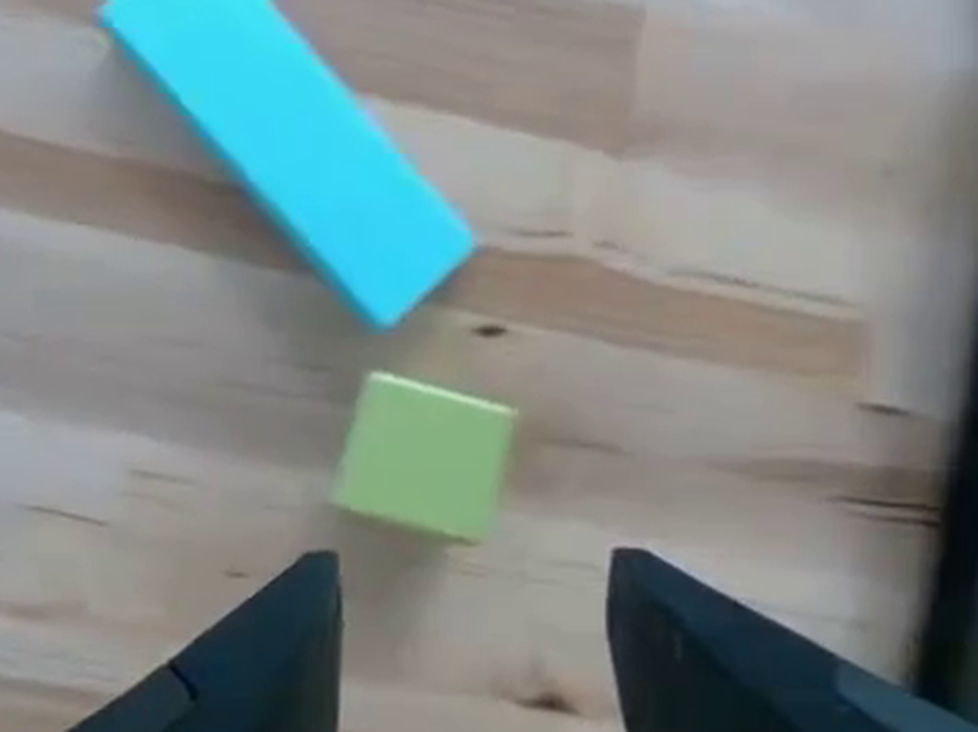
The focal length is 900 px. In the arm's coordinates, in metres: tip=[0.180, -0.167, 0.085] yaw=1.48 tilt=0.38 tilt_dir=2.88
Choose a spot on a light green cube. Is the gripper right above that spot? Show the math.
Light green cube: pixel (425, 456)
Spot straight below the gripper: (429, 531)
Error right in the image ≈ 0.000 m
Error up in the image ≈ 0.015 m
Image right, in the arm's axes = (cos(yaw), sin(yaw)) = (cos(1.48), sin(1.48)) = (0.091, 0.996)
Image up, in the arm's axes = (-sin(yaw), cos(yaw)) = (-0.996, 0.091)
Move = error right × image right + error up × image up = 0.000 × (0.091, 0.996) + 0.015 × (-0.996, 0.091) = (-0.015, 0.001) m
New position = tip + move = (0.180, -0.167) + (-0.015, 0.001) = (0.165, -0.166) m
Distance to move = √((-0.015)² + 0.001²) = 0.015 m
Lined up (within 0.02 m)? 0.015 < 0.02, so yes
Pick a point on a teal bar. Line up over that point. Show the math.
Teal bar: pixel (283, 127)
Spot straight below the gripper: (429, 531)
Error right in the image ≈ -0.031 m
Error up in the image ≈ 0.087 m
Image right, in the arm's axes = (cos(yaw), sin(yaw)) = (cos(1.48), sin(1.48)) = (0.091, 0.996)
Image up, in the arm's axes = (-sin(yaw), cos(yaw)) = (-0.996, 0.091)
Move = error right × image right + error up × image up = -0.031 × (0.091, 0.996) + 0.087 × (-0.996, 0.091) = (-0.089, -0.023) m
New position = tip + move = (0.180, -0.167) + (-0.089, -0.023) = (0.091, -0.190) m
Distance to move = √((-0.089)² + (-0.023)²) = 0.092 m
Lined up before the move (within 0.02 m)? 0.092 ≥ 0.02, so no
